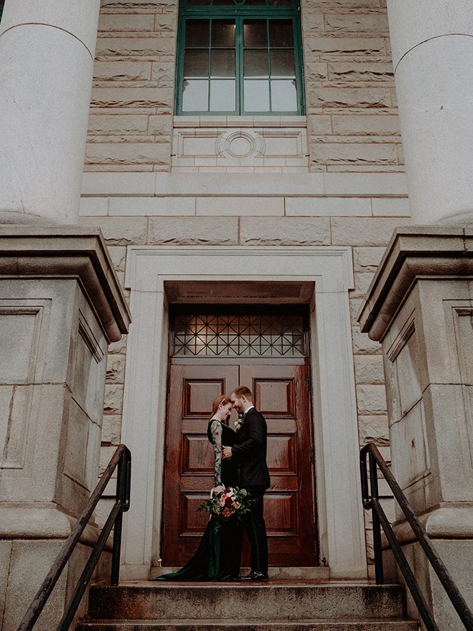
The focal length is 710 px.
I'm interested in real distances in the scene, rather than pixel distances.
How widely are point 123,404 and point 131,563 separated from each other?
1641 mm

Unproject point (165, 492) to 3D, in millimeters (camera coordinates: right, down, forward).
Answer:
(-797, 1991, 7958)

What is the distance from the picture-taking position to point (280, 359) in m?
8.58

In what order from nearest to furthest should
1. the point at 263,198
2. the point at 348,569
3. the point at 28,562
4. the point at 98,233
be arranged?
1. the point at 28,562
2. the point at 98,233
3. the point at 348,569
4. the point at 263,198

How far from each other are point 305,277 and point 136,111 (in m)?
3.18

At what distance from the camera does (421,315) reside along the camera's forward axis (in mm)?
4286

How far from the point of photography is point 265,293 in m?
8.56

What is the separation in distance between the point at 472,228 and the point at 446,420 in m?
1.21

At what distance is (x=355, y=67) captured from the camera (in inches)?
370

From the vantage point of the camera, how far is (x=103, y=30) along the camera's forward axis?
31.6 ft

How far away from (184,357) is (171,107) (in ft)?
10.8

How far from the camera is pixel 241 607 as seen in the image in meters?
4.30

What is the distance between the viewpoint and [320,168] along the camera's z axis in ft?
29.1

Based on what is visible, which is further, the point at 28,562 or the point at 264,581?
the point at 264,581

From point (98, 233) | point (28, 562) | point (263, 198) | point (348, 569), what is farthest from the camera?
point (263, 198)

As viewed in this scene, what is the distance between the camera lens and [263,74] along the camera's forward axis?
32.5 feet

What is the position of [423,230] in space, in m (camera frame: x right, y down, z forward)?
(1.15, -0.52, 4.35)

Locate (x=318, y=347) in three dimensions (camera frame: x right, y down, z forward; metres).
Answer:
(0.93, 0.37, 8.02)

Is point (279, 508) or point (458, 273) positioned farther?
point (279, 508)

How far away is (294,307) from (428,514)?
5030 mm

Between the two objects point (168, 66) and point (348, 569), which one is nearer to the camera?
point (348, 569)

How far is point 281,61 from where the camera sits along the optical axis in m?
10.0

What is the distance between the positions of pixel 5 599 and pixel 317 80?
25.2 ft
